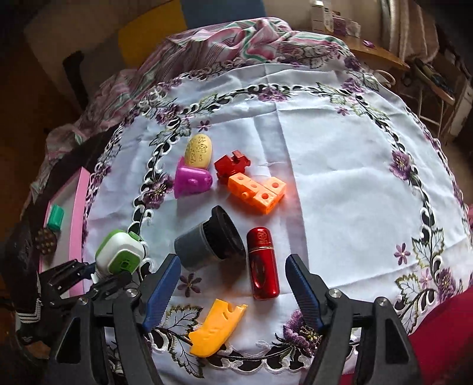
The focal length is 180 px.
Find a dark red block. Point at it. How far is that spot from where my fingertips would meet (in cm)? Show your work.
Where the fingertips would meet: pixel (234, 257), depth ≈ 12.9 cm
Dark red block: pixel (233, 164), depth ≈ 22.1 cm
Ahead = object depth − fingertip depth = 22.1 − 12.9 = 9.2 cm
Right of the fingertips ≈ 0.1 cm
Down from the fingertips ≈ -8.9 cm
Straight-line distance = √(ahead² + right² + down²) = √(9.2² + 0.1² + (-8.9)²) = 12.8 cm
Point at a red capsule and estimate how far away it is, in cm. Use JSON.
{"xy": [263, 264], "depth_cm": 16.0}
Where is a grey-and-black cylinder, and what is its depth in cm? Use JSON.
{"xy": [207, 243], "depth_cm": 15.5}
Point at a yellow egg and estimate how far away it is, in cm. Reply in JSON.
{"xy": [199, 151], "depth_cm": 24.4}
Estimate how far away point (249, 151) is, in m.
0.255
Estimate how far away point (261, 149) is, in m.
0.253
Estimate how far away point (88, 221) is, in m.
0.259
